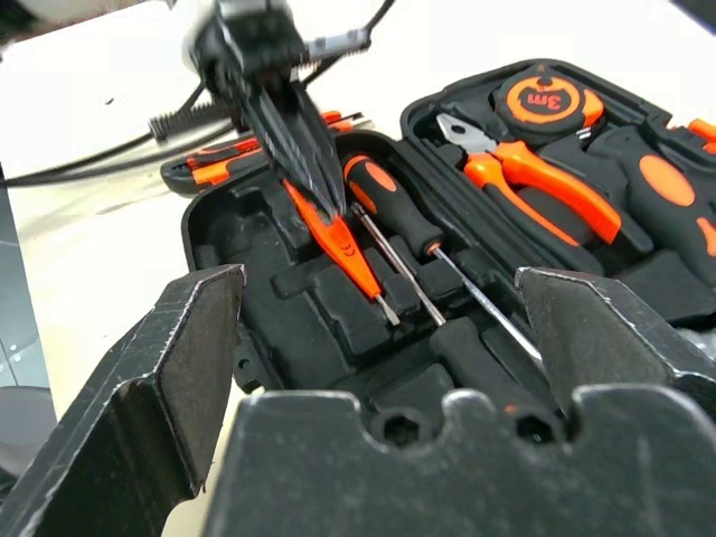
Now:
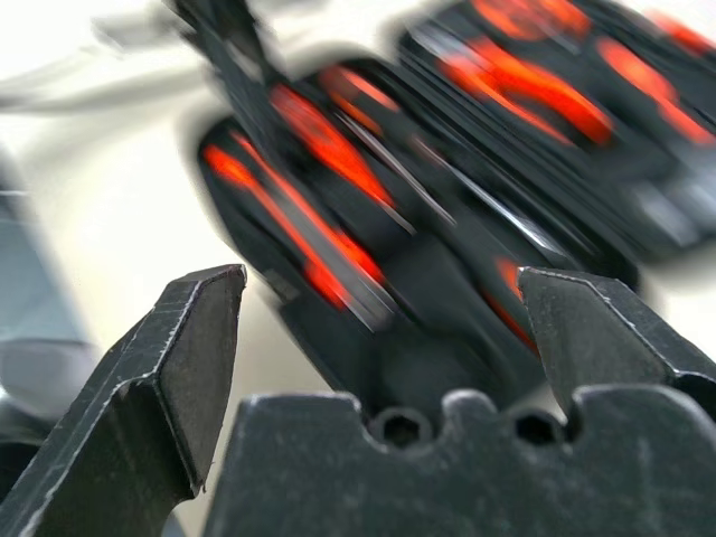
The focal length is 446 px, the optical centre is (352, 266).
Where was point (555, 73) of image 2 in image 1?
[574, 171]
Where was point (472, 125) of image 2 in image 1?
[478, 224]
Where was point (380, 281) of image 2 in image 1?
hidden
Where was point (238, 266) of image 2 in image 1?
on the gripper
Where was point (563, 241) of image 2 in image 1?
hidden
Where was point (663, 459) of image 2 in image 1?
on the gripper
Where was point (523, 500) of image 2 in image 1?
on the gripper
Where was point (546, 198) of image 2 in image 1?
hidden
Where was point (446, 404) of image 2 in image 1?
on the gripper
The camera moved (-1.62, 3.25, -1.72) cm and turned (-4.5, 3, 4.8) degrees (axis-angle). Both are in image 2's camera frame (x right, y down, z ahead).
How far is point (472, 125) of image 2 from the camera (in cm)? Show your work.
Same point in image 1: (478, 224)
Lens distortion: small
Without the rotation = (478, 224) rotated by (4.5, -3, -4.8) degrees = (449, 180)
Disparity in y = 180 - 125 = 55 px
Pixels from centre = 180 - 266 = -86 px
Depth = (focal length · move down - pixels from centre · move ahead) / disparity = (446 · 3.25 - (-86) · (-1.72)) / 55 = (1449.5 - 147.92) / 55 = 1301.58 / 55 = 23.7 cm
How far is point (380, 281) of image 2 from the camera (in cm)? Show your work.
Same point in image 1: hidden, so can't triangulate
Depth ≈ 20.2 cm
